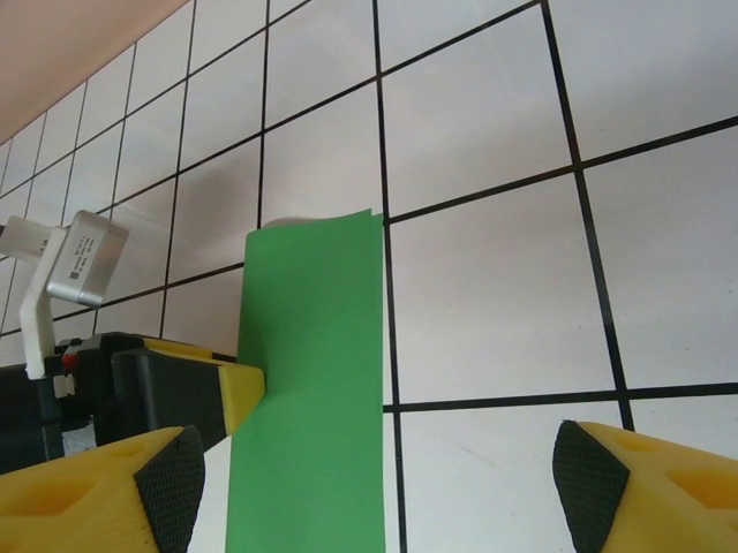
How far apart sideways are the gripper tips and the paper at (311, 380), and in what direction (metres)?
0.034 to the left
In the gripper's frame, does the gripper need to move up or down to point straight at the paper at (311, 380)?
down
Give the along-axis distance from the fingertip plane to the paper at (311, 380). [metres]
0.136
